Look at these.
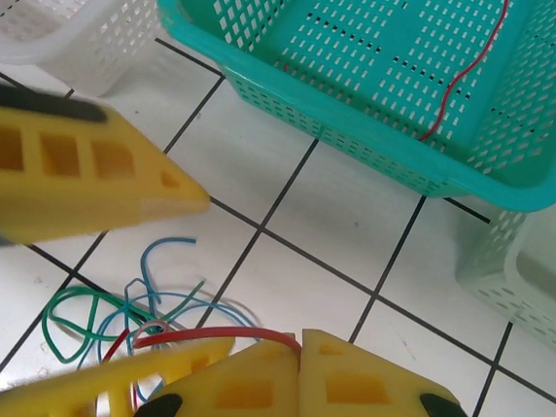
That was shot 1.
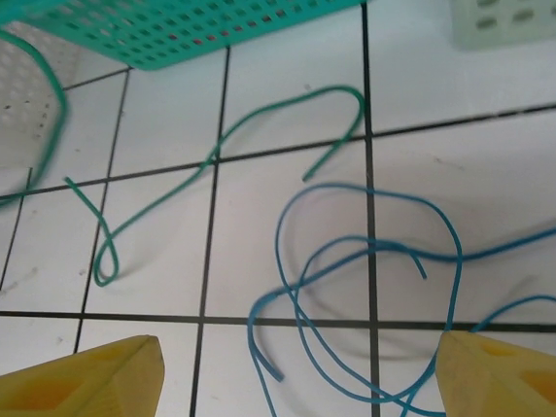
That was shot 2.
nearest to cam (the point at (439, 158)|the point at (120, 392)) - the point at (120, 392)
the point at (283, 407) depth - 7.4 in
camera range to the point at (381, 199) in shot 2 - 7.8 in
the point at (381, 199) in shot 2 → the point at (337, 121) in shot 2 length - 2.2 in
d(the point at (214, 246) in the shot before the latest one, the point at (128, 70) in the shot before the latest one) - 6.8 in
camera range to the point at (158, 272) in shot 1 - 11.2 in
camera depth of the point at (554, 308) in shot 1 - 8.1 in
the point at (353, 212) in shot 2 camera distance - 8.0 in
